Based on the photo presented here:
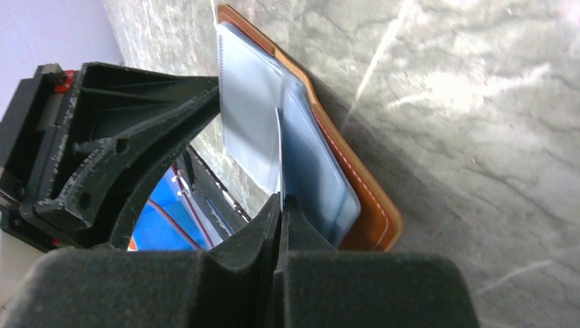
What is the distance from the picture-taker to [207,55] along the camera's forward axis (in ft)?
0.725

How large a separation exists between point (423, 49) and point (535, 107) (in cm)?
3.2

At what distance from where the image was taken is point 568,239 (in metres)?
0.073

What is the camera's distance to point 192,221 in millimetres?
607

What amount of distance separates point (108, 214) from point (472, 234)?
0.172 meters

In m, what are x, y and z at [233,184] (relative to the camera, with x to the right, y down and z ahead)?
(-0.060, 0.021, 0.290)

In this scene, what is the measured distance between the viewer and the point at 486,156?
81 mm

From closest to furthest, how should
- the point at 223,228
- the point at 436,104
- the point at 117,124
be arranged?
1. the point at 436,104
2. the point at 117,124
3. the point at 223,228

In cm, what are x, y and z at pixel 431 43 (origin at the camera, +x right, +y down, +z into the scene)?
(3.8, -3.3, 8.2)

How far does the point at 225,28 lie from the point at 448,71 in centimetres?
11.8

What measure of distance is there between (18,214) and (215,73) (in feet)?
0.471

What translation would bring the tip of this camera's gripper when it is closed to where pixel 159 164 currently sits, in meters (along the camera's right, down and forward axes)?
(-0.079, -0.018, 0.035)

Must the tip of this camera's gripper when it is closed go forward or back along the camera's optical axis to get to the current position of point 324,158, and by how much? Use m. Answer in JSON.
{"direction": "back", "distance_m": 0.028}

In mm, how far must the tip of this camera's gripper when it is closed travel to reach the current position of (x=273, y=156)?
29

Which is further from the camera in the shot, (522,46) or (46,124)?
(46,124)

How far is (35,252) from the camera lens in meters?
0.137

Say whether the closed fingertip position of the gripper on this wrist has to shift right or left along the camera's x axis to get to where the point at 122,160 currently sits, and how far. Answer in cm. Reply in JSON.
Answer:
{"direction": "left", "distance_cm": 8.4}

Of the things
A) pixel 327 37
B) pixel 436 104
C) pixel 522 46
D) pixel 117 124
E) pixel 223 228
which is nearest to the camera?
pixel 522 46

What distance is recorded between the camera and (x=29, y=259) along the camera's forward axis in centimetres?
13.4

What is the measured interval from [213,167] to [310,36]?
236 millimetres

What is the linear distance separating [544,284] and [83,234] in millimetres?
191

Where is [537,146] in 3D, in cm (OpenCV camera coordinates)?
(5.8, -0.4, 7.1)

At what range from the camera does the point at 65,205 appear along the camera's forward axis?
122 mm

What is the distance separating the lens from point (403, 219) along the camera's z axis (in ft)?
0.384

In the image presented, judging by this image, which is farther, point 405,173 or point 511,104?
point 405,173

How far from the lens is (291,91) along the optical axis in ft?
0.448

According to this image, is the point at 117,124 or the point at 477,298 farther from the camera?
the point at 117,124
